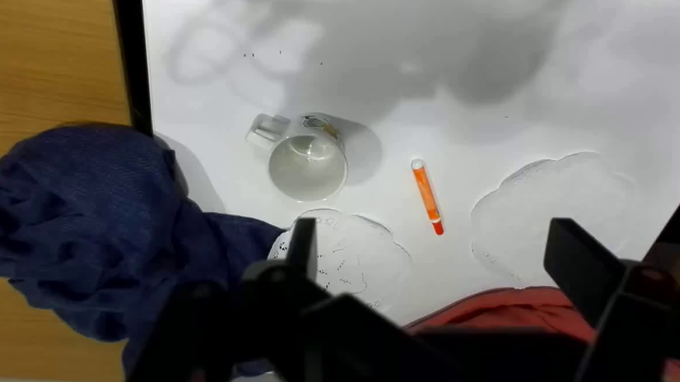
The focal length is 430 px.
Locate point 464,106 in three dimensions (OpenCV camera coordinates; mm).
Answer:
(160, -109, 543)

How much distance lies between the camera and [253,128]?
1.628ft

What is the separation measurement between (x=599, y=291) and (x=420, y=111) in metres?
0.444

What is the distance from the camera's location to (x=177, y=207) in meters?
0.565

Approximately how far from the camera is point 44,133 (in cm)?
51.5

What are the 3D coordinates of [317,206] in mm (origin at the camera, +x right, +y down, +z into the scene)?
(-33, 23, 628)

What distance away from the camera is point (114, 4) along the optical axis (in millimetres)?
482

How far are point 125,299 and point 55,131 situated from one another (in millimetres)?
247

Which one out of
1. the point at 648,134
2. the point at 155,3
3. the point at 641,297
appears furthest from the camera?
the point at 648,134

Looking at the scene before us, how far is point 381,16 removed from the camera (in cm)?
48.8

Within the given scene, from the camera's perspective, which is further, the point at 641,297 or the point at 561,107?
the point at 561,107

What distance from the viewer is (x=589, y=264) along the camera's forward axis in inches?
5.09

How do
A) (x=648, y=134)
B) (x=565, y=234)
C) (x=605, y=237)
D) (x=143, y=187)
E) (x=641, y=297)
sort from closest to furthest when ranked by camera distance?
(x=641, y=297), (x=565, y=234), (x=143, y=187), (x=648, y=134), (x=605, y=237)

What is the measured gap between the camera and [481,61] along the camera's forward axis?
1.681ft

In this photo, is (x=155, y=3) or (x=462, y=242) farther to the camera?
(x=462, y=242)

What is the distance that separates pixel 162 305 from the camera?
23.99 inches

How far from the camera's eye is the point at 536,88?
530 millimetres

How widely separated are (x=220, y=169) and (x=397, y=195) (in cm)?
25.3

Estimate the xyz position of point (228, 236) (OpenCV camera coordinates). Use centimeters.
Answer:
(-16.5, 6.7, 63.6)

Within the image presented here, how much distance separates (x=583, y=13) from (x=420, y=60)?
190 mm

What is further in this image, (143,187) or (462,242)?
(462,242)

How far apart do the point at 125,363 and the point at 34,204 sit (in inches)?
13.34

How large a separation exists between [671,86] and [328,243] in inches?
19.79
